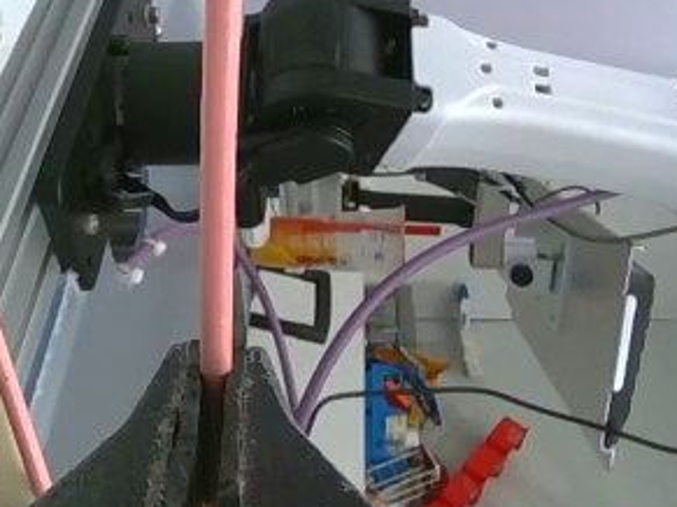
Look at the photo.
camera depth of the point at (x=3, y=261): 13.1 inches
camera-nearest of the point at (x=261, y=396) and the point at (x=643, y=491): The point at (x=261, y=396)
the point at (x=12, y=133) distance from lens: 13.5 inches
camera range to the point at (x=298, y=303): 68.5 inches
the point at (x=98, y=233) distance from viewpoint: 16.5 inches
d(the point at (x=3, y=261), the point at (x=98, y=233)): 3.5 inches
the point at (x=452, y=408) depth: 115.9 inches
